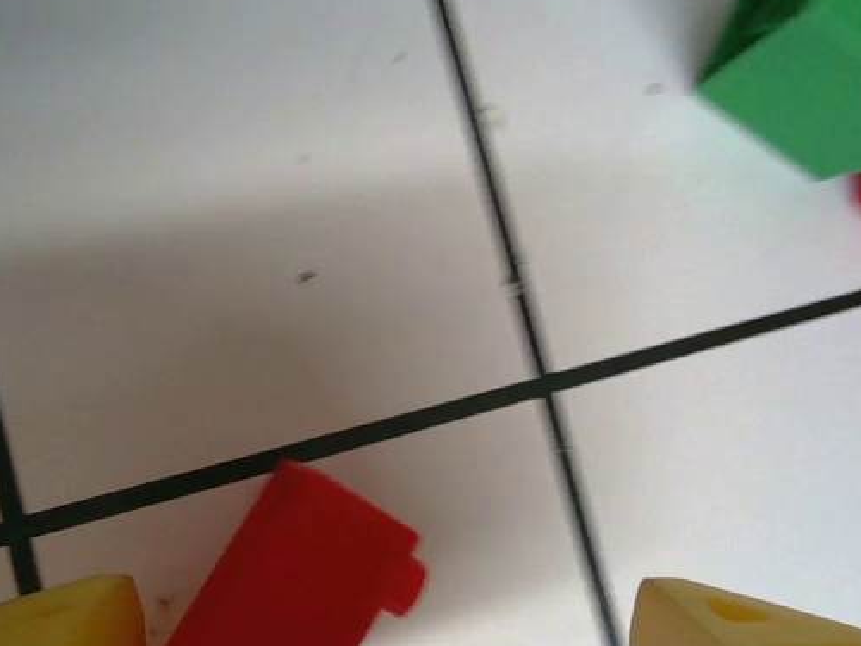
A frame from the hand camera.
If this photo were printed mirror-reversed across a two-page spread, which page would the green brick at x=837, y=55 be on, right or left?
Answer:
left
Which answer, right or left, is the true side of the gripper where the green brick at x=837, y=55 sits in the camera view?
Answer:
right
